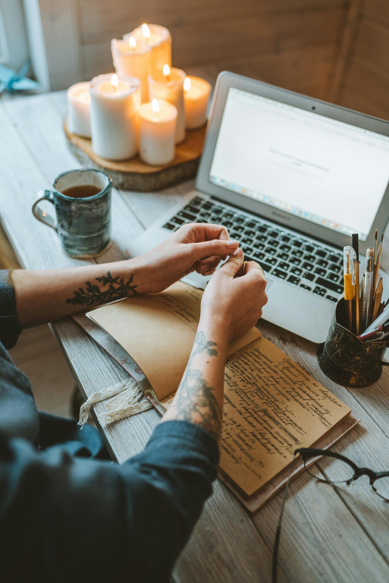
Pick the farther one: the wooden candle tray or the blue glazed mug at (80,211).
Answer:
The wooden candle tray
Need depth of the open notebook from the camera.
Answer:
0.655m
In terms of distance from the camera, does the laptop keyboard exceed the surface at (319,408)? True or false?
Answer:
True
